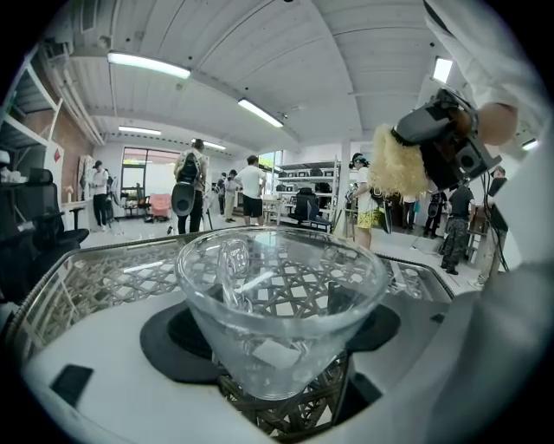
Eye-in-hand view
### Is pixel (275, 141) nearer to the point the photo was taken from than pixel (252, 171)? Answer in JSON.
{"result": false}

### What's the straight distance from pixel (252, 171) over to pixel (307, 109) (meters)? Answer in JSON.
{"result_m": 1.89}

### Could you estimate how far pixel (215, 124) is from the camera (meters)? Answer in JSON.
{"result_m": 2.91}

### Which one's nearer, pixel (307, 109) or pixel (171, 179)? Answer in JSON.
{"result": "pixel (307, 109)"}

